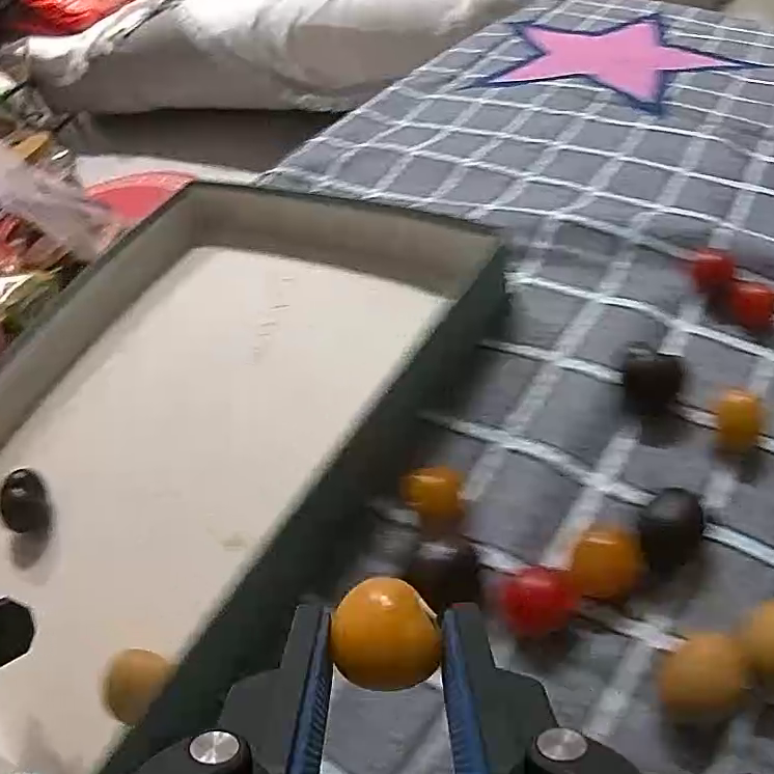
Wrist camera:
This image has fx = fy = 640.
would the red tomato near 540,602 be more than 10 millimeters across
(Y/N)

Y

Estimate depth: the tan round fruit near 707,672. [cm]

Measured from the camera, the tan round fruit near 707,672 is 14.5 centimeters away.

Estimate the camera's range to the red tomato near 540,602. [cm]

In camera coordinates, the red tomato near 540,602 has a depth of 17.5 centimeters.

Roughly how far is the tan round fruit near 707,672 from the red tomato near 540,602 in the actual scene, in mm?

A straight line from the tan round fruit near 707,672 to the red tomato near 540,602 would be 52 millimeters long.

